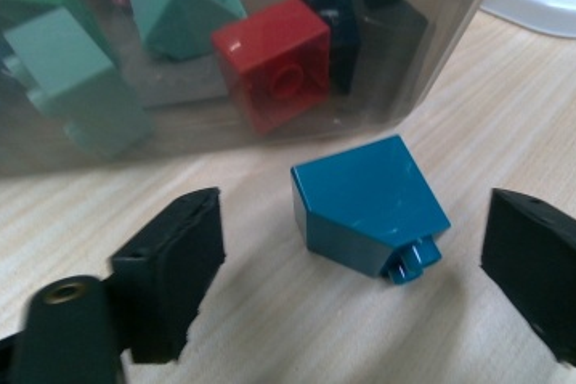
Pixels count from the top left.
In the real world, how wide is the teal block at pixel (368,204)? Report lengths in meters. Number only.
0.038
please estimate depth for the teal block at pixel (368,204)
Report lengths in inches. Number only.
3.4
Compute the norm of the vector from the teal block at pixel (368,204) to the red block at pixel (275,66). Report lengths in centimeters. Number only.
4.5
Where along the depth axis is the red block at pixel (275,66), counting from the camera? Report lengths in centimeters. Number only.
9.5
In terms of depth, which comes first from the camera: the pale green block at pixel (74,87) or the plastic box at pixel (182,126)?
pale green block
